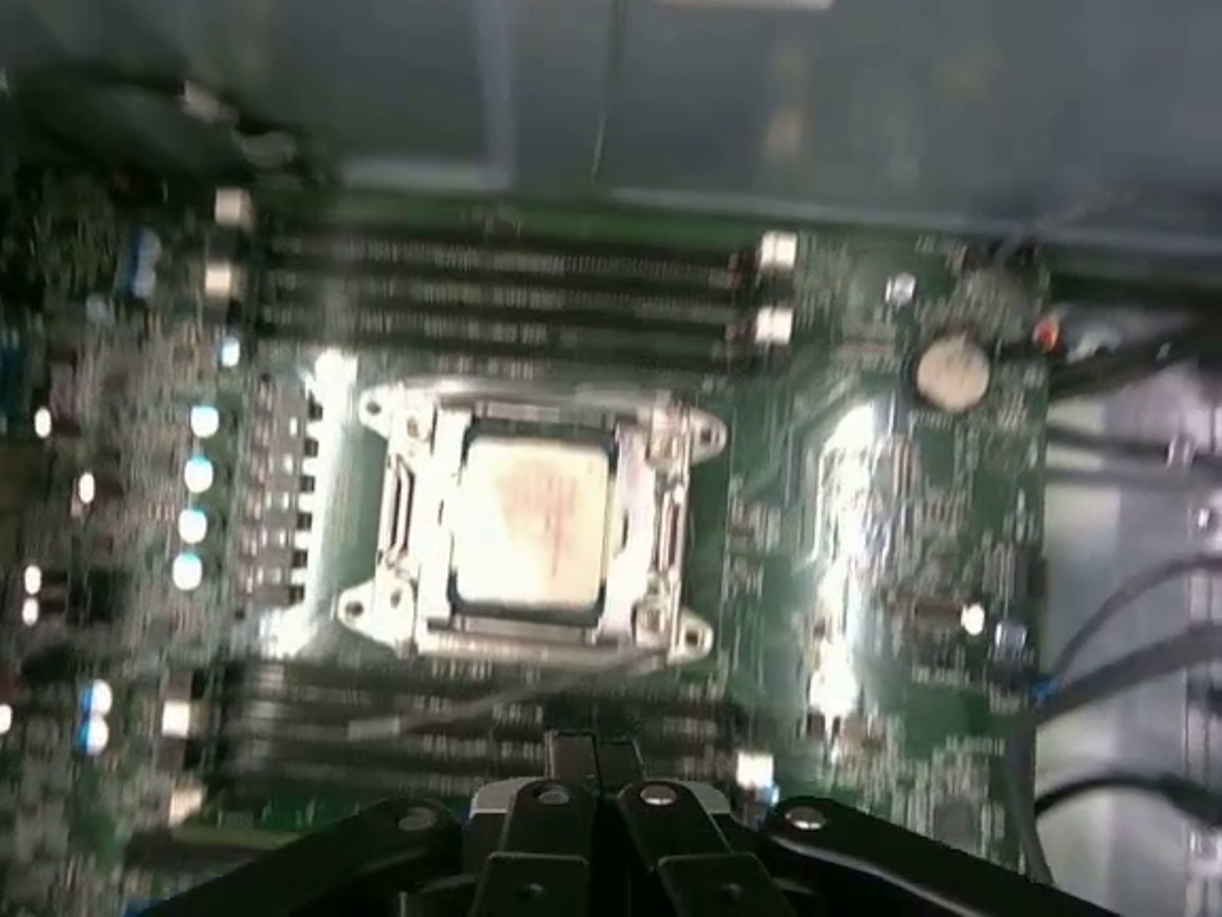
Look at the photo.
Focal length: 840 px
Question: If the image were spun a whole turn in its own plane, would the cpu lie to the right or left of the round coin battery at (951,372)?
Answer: Left

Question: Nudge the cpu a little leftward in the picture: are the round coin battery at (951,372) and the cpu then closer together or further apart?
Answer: Further apart

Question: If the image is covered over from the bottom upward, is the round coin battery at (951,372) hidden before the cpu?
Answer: No

